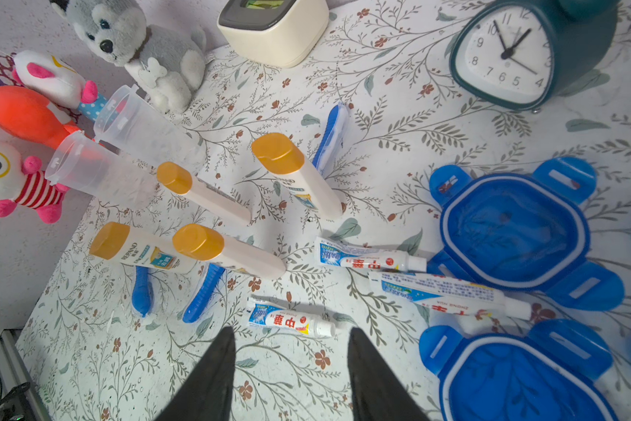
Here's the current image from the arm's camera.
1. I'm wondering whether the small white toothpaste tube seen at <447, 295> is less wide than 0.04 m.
yep
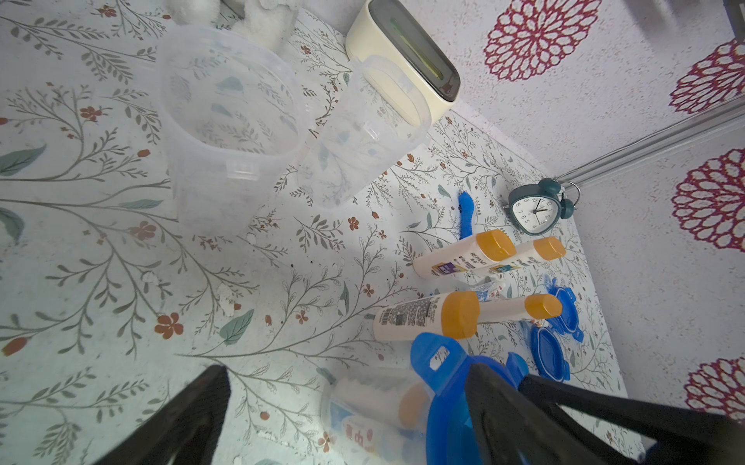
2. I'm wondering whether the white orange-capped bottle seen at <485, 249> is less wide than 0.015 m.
nope
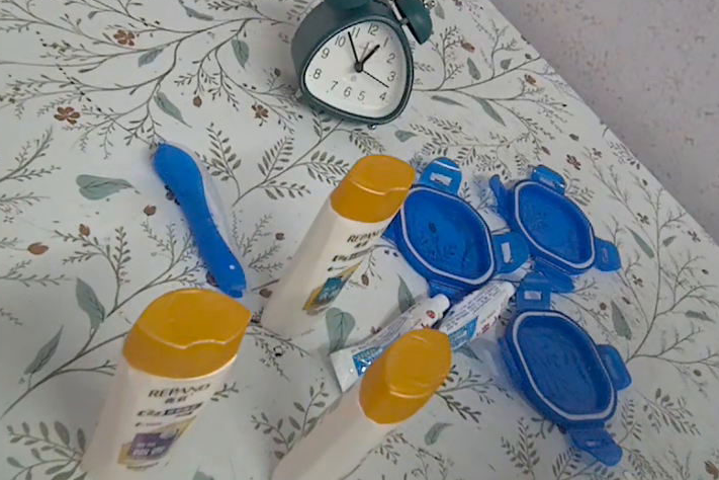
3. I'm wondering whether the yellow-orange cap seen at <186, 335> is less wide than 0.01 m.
nope
